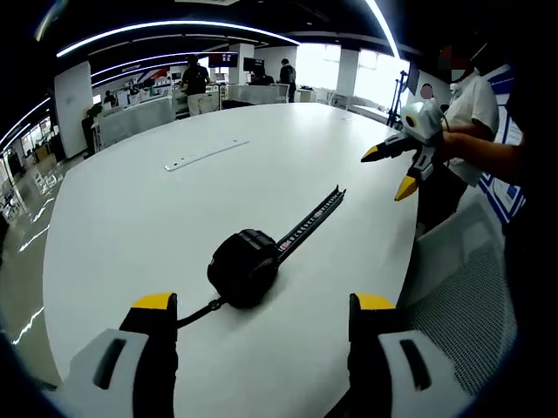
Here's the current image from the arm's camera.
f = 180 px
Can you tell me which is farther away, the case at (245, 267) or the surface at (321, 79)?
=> surface at (321, 79)
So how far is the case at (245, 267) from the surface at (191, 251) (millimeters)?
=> 134
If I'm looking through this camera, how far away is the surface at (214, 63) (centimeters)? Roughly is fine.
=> 251
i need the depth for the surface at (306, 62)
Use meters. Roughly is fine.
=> 4.74
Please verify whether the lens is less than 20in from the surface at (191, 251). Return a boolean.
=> True
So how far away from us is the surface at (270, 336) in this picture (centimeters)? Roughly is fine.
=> 18
